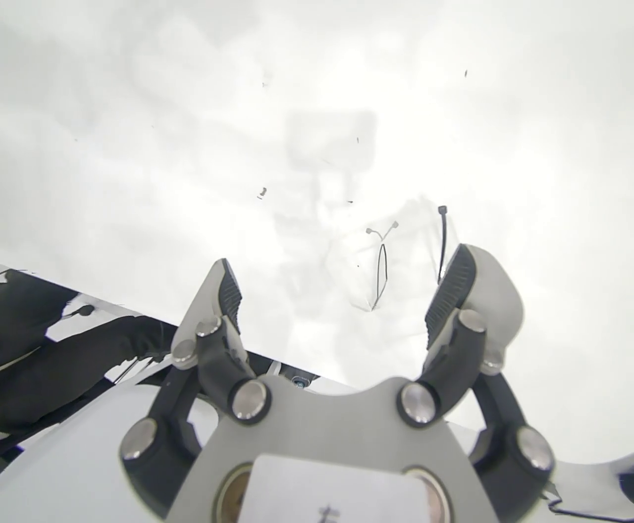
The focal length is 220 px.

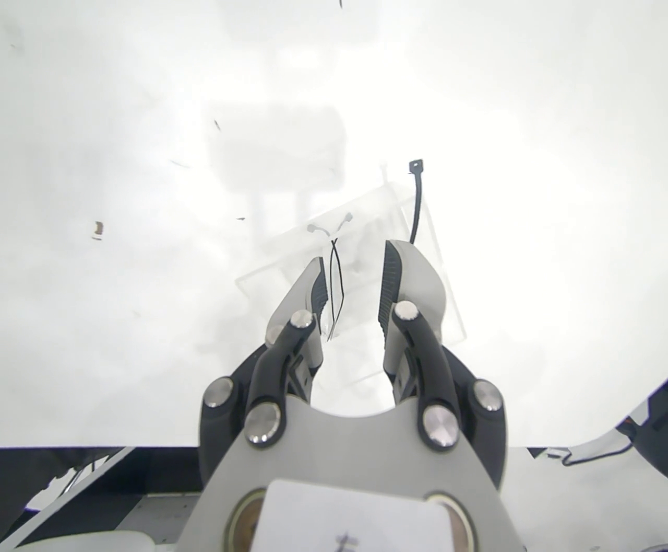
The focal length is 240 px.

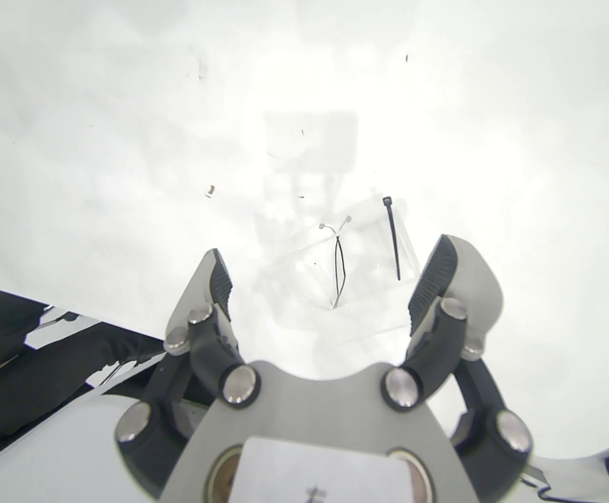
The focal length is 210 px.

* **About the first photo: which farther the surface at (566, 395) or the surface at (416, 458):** surface at (566, 395)
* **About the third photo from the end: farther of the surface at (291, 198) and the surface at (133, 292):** surface at (133, 292)
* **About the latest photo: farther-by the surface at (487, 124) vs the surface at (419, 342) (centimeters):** 7
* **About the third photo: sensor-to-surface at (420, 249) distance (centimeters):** 18
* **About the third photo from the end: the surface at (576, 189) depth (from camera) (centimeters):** 16
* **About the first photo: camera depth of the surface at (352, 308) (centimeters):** 23
